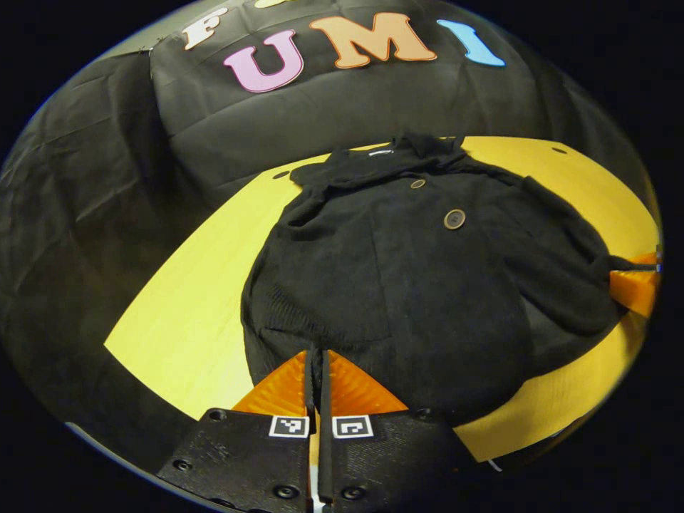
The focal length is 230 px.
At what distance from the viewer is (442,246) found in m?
0.170

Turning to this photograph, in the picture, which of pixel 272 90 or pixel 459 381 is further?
pixel 272 90

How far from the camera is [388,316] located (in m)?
0.142

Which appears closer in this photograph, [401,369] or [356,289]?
[401,369]

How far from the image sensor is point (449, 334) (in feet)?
0.386

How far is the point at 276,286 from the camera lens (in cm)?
19.2

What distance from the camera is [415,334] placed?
126 millimetres

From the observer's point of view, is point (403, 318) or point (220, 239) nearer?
point (403, 318)

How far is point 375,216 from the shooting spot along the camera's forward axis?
0.762 ft

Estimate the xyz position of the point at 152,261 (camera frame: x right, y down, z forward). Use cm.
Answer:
(-62.9, 1.6, 55.8)

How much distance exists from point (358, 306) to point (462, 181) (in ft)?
0.744

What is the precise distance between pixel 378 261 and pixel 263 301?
104 millimetres

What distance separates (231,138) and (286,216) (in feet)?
2.225

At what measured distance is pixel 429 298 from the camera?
0.467 feet

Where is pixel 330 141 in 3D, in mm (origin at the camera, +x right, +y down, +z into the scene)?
(-28, -431, 657)

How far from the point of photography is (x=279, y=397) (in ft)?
0.259

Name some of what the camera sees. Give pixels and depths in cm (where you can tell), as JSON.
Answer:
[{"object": "yellow wooden table", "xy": [185, 313], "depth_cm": 20.4}, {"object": "black cloth wall", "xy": [100, 178]}, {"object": "black knitted button-front garment", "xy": [427, 284], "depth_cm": 15.1}]

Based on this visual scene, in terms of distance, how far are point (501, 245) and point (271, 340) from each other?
191 millimetres
